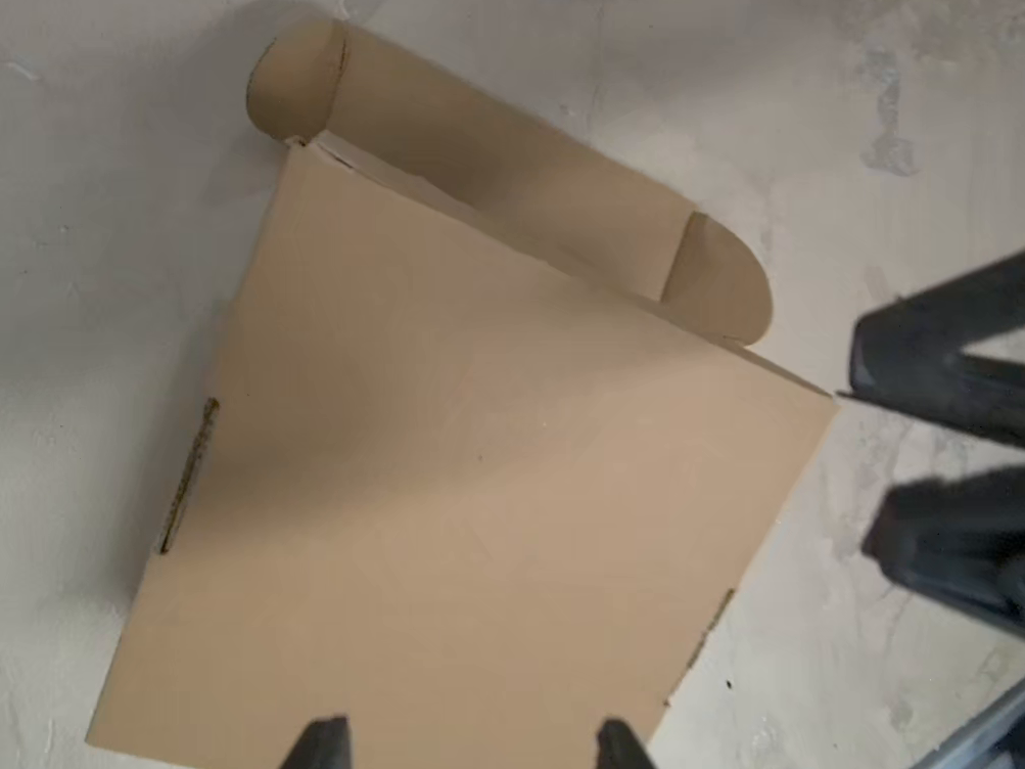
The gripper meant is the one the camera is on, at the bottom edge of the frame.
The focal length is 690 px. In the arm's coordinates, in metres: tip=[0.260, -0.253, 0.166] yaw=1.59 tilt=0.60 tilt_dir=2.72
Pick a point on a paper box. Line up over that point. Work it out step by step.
Paper box: at (502, 454)
Where the gripper would land: (366, 606)
Gap right in the picture ~ 0.031 m
Gap up in the picture ~ 0.036 m
Picture right, in the arm's axes = (cos(yaw), sin(yaw)) = (cos(1.59), sin(1.59)) = (-0.019, 1.000)
Picture up, in the arm's axes = (-sin(yaw), cos(yaw)) = (-1.000, -0.019)
Move = gap right * picture right + gap up * picture up = 0.031 * (-0.019, 1.000) + 0.036 * (-1.000, -0.019) = (-0.037, 0.030) m
New position = tip + move = (0.260, -0.253) + (-0.037, 0.030) = (0.223, -0.223) m
Distance to move = sqrt((-0.037)**2 + 0.030**2) = 0.048 m
Already lined up (within 0.02 m)? 0.048 >= 0.02, so no
